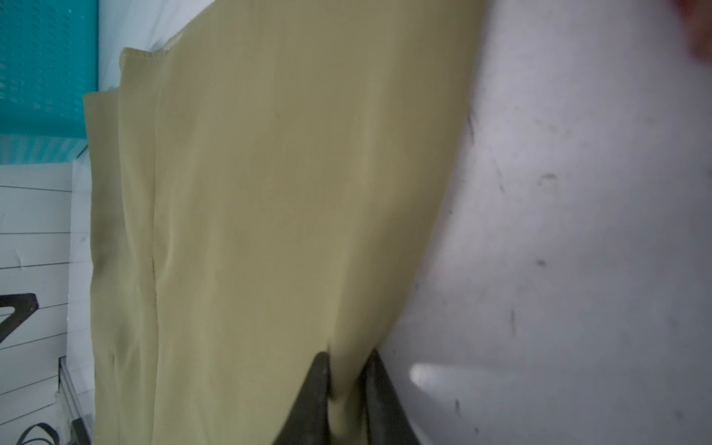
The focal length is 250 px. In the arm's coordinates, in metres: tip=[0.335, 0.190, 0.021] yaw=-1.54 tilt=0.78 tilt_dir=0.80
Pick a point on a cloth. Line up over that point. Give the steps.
Cloth: pixel (275, 136)
Spot straight below the gripper: (349, 364)
Error right in the picture ≈ -0.035 m
Error up in the picture ≈ 0.087 m
Picture right, in the arm's axes = (cos(yaw), sin(yaw)) = (cos(-1.54), sin(-1.54)) = (0.031, -1.000)
Picture up, in the arm's axes = (-sin(yaw), cos(yaw)) = (1.000, 0.031)
Move = error right × picture right + error up × picture up = -0.035 × (0.031, -1.000) + 0.087 × (1.000, 0.031) = (0.086, 0.038) m
Goal = tip + move = (0.335, 0.190) + (0.086, 0.038) = (0.421, 0.228) m
Distance to move = √(0.086² + 0.038²) = 0.094 m
Lined up before moving (within 0.02 m)? 0.094 ≥ 0.02, so no
